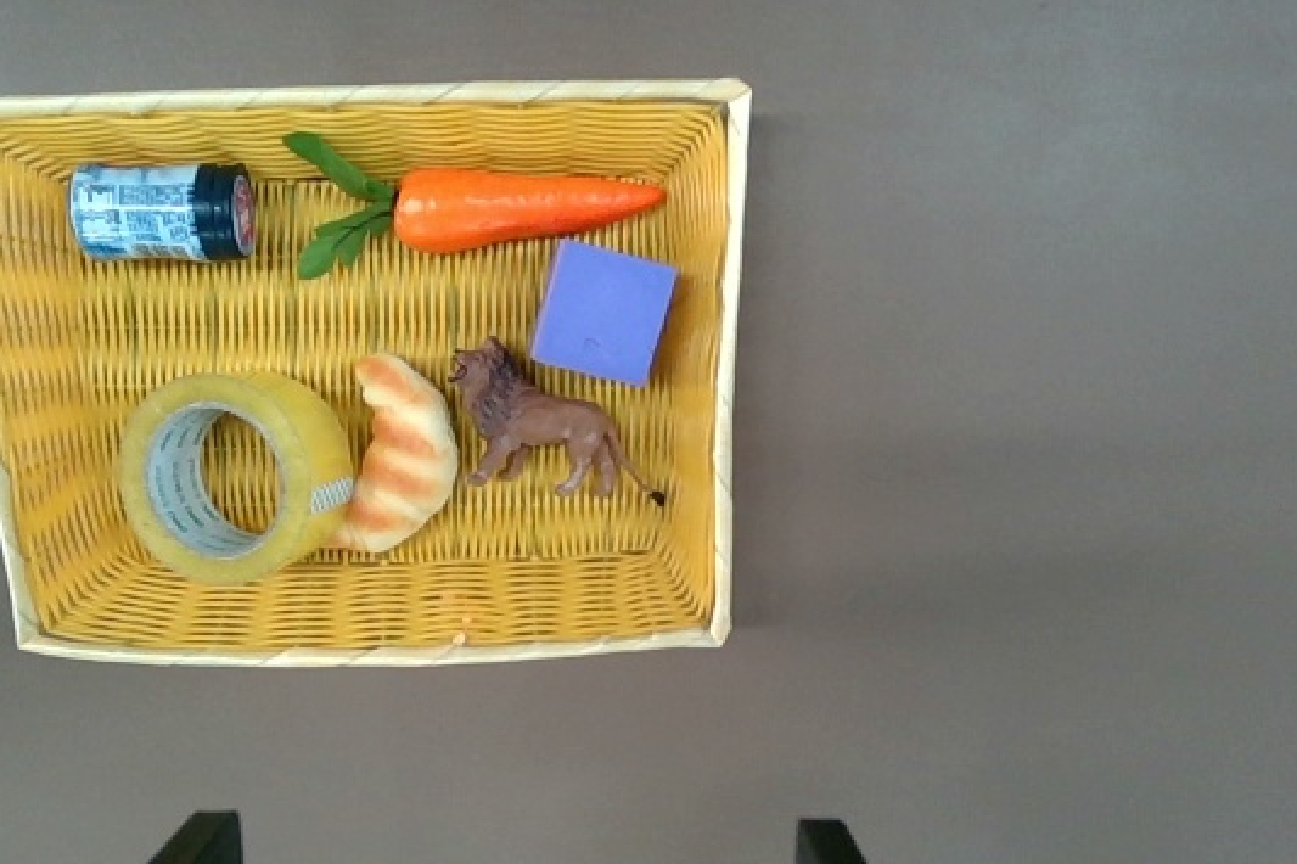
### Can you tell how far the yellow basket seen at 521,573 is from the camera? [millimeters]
~555 mm.

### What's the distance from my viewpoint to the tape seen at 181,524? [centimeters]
~50.3 cm.

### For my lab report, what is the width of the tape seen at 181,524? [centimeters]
~11.9 cm.

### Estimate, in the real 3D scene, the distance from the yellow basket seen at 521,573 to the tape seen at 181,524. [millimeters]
~189 mm.

